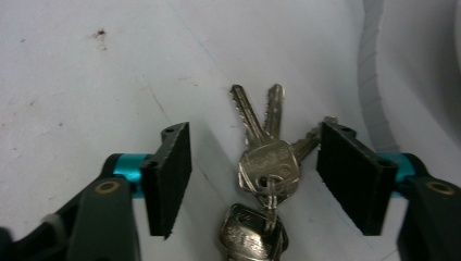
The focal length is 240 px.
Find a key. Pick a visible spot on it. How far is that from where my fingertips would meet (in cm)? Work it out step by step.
Where the fingertips would meet: at (248, 144), depth ≈ 11.2 cm
Key: at (251, 244), depth ≈ 9.8 cm
Ahead = object depth − fingertip depth = 9.8 − 11.2 = -1.4 cm
Right of the fingertips ≈ 0.0 cm
Down from the fingertips ≈ 4.1 cm
Straight-line distance = √(ahead² + right² + down²) = √((-1.4)² + 0.0² + 4.1²) = 4.3 cm
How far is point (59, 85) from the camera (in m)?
0.123
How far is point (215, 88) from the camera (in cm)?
11.7
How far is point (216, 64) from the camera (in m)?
0.119
